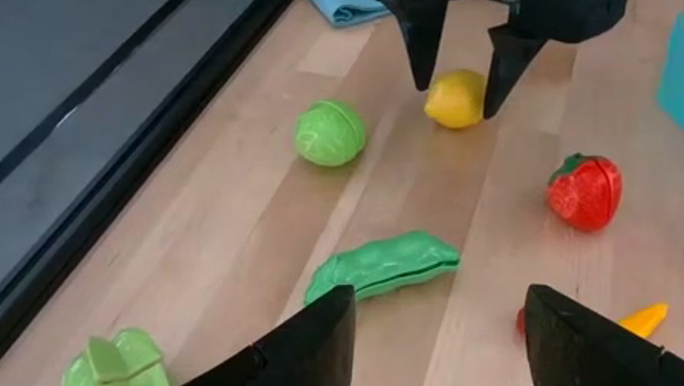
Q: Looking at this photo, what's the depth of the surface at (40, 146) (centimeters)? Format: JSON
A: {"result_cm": 175.5}
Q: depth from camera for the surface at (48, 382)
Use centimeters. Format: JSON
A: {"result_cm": 29.3}
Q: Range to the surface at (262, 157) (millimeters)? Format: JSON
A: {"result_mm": 392}
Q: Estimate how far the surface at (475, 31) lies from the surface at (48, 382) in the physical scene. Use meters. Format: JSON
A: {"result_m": 0.428}
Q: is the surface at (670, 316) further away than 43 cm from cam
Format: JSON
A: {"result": false}
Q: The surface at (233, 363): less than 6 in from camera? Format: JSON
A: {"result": true}
